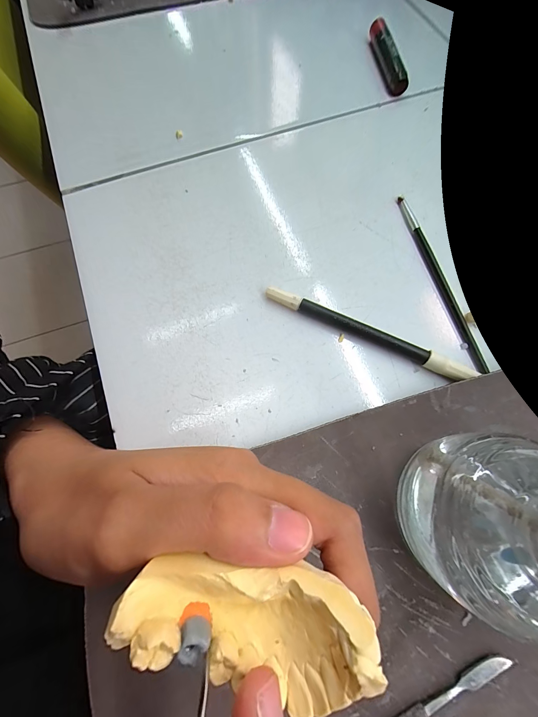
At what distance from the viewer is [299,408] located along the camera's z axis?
0.17 metres

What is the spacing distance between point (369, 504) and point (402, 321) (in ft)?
0.37

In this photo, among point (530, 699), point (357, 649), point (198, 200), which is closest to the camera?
point (357, 649)

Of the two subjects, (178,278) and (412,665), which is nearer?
(412,665)

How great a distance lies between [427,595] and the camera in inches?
5.31

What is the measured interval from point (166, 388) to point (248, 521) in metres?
0.11

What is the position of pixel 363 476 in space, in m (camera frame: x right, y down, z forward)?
(0.052, 0.065, 0.153)

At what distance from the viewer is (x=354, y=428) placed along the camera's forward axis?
156 millimetres

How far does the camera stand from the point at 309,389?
6.71 inches

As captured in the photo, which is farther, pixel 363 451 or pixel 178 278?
pixel 178 278

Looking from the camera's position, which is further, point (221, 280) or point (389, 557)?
point (221, 280)

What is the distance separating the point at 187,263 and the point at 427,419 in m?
0.18

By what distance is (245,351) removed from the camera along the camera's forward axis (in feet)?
0.58

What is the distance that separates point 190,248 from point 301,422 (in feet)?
0.47

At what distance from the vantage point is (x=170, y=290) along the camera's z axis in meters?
0.19

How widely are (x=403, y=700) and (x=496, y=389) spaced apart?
155 mm

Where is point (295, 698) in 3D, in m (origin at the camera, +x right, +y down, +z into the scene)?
(0.006, 0.083, 0.067)

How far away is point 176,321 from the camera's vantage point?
0.18 metres

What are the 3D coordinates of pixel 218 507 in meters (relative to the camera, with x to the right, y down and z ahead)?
(-0.014, 0.041, 0.076)

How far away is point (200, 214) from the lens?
209 mm

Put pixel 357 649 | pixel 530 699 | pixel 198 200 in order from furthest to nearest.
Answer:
pixel 198 200 → pixel 530 699 → pixel 357 649

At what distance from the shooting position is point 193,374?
172 mm

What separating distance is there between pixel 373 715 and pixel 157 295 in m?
0.24
